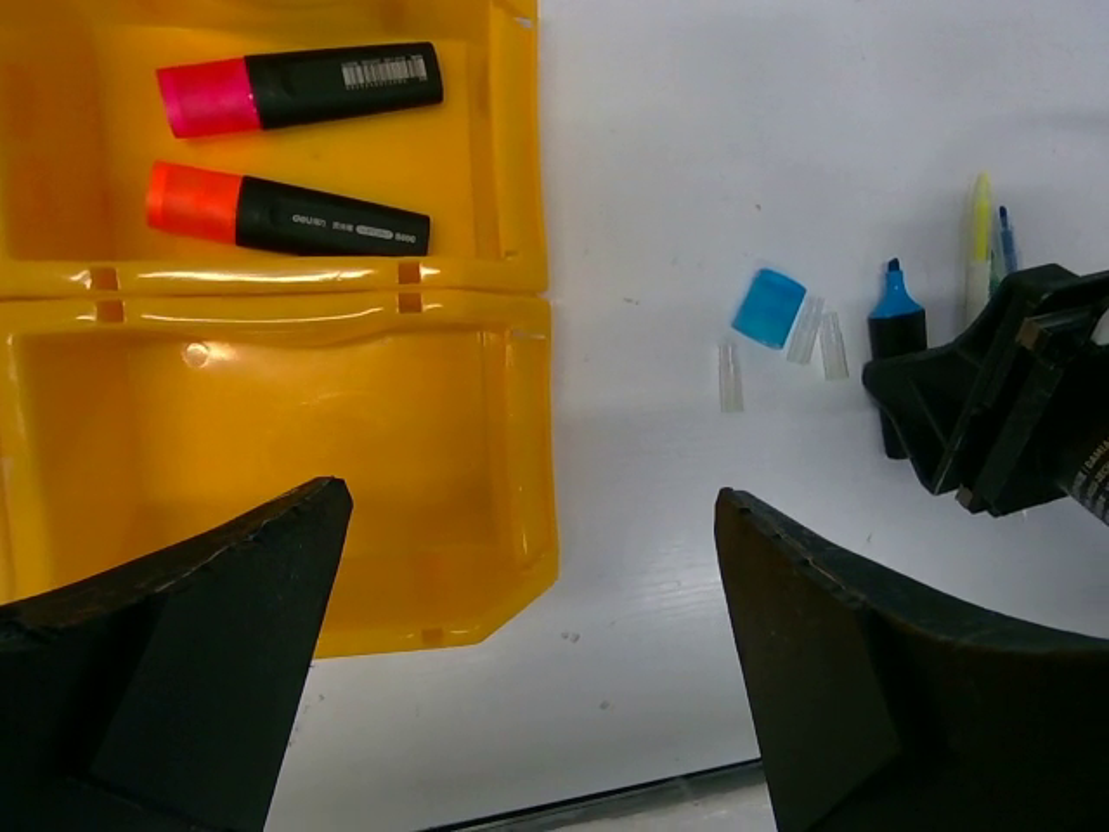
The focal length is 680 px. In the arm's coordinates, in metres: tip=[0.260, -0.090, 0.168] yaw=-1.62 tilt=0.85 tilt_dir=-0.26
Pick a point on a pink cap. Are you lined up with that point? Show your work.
Pink cap: at (210, 99)
Going straight down, the gripper lands at: (461, 437)
Error right in the image ≈ -0.096 m
Error up in the image ≈ 0.129 m
Image right, in the arm's axes = (cos(yaw), sin(yaw)) = (cos(-1.62), sin(-1.62)) = (-0.049, -0.999)
Image up, in the arm's axes = (-sin(yaw), cos(yaw)) = (0.999, -0.049)
Move = error right · image right + error up · image up = -0.096 · (-0.049, -0.999) + 0.129 · (0.999, -0.049) = (0.134, 0.090) m
Goal = tip + move = (0.260, -0.090) + (0.134, 0.090) = (0.394, 0.000) m
Length of the move = √(0.134² + 0.090²) = 0.161 m
Lined up (within 0.02 m)? 0.161 ≥ 0.02, so no
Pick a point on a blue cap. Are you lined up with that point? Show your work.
Blue cap: at (775, 295)
Going straight down, the gripper lands at: (461, 437)
Error right in the image ≈ 0.147 m
Error up in the image ≈ 0.067 m
Image right, in the arm's axes = (cos(yaw), sin(yaw)) = (cos(-1.62), sin(-1.62)) = (-0.049, -0.999)
Image up, in the arm's axes = (-sin(yaw), cos(yaw)) = (0.999, -0.049)
Move = error right · image right + error up · image up = 0.147 · (-0.049, -0.999) + 0.067 · (0.999, -0.049) = (0.060, -0.150) m
Goal = tip + move = (0.260, -0.090) + (0.060, -0.150) = (0.320, -0.240) m
Length of the move = √(0.060² + (-0.150)²) = 0.162 m
Lined up (within 0.02 m)? 0.162 ≥ 0.02, so no
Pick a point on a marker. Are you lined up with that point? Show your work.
Marker: at (248, 212)
Going straight down, the gripper lands at: (461, 437)
Error right in the image ≈ -0.083 m
Error up in the image ≈ 0.088 m
Image right, in the arm's axes = (cos(yaw), sin(yaw)) = (cos(-1.62), sin(-1.62)) = (-0.049, -0.999)
Image up, in the arm's axes = (-sin(yaw), cos(yaw)) = (0.999, -0.049)
Move = error right · image right + error up · image up = -0.083 · (-0.049, -0.999) + 0.088 · (0.999, -0.049) = (0.092, 0.079) m
Goal = tip + move = (0.260, -0.090) + (0.092, 0.079) = (0.352, -0.011) m
Length of the move = √(0.092² + 0.079²) = 0.121 m
Lined up (within 0.02 m)? 0.121 ≥ 0.02, so no
